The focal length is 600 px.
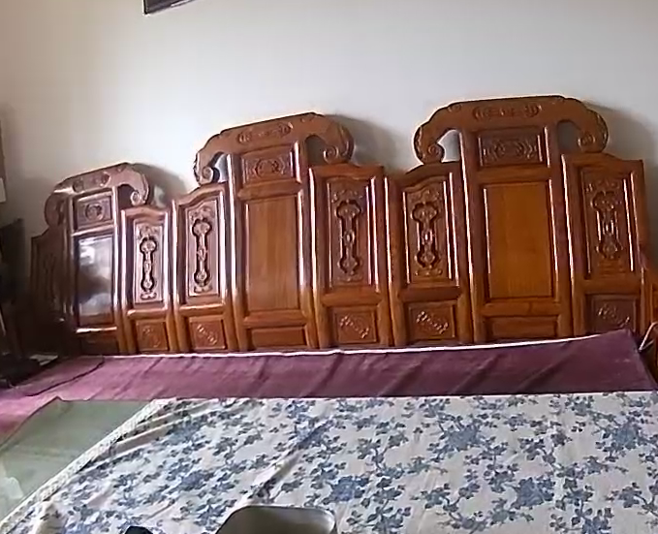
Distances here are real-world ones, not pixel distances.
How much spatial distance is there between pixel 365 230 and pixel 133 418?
2.824 feet

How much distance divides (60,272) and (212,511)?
166.0 cm

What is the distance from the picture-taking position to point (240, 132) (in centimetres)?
180.3

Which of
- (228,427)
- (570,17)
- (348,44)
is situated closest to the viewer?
(228,427)

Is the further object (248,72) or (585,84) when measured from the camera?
(248,72)

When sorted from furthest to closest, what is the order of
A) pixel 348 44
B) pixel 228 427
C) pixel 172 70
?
pixel 172 70 > pixel 348 44 > pixel 228 427

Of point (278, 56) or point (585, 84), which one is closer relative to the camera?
point (585, 84)

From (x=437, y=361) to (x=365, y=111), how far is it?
75.4 centimetres

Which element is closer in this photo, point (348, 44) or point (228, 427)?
point (228, 427)

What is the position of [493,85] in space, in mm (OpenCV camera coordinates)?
(436, -513, 1559)

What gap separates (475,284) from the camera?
5.081ft

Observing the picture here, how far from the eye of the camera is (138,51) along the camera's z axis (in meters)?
1.92

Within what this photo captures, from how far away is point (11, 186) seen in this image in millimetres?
2219

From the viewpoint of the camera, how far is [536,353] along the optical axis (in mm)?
1362

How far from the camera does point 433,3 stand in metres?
1.57

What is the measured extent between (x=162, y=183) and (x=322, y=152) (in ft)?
1.96

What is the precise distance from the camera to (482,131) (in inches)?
61.20

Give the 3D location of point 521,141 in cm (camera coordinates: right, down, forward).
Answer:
(50.1, -34.6, 151.8)

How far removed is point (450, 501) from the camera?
64.3cm

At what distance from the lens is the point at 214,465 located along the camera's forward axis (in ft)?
2.70

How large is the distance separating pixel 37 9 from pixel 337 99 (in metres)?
1.37

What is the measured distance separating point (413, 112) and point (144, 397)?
105.7 cm

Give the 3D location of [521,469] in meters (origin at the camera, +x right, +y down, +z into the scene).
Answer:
(0.237, 0.248, 0.681)
